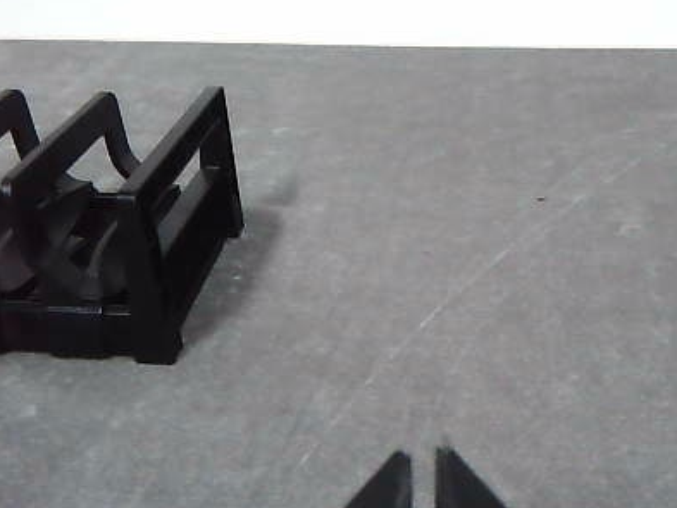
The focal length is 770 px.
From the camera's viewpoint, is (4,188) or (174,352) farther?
(174,352)

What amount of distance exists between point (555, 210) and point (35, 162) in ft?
0.866

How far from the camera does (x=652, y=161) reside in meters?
0.483

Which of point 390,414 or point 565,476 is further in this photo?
point 390,414

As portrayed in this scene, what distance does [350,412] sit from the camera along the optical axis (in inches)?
11.84

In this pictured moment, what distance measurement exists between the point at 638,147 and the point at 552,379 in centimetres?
25.3

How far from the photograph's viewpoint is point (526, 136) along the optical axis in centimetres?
52.1

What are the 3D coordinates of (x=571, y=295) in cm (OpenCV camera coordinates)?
(11.0, 2.0, 36.0)

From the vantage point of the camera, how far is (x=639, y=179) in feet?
1.506

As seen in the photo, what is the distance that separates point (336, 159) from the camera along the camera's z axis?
0.501 metres

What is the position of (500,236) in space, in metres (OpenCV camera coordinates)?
(0.086, -0.009, 0.409)

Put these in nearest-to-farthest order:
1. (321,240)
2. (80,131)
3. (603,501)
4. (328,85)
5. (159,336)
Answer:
(603,501)
(159,336)
(80,131)
(321,240)
(328,85)

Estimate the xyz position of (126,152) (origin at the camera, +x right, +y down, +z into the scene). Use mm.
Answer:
(-104, -50, 402)

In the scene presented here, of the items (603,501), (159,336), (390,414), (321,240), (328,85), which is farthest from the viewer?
(328,85)

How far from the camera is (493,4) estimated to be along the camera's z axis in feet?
2.220

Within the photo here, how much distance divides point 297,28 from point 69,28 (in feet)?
0.667

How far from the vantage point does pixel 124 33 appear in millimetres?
731

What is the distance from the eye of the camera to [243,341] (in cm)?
34.3

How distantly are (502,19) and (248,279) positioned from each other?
0.414m

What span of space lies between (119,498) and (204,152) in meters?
0.180

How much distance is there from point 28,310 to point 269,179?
18.2 centimetres

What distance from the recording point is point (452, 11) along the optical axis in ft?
2.246

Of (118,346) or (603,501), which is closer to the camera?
(603,501)
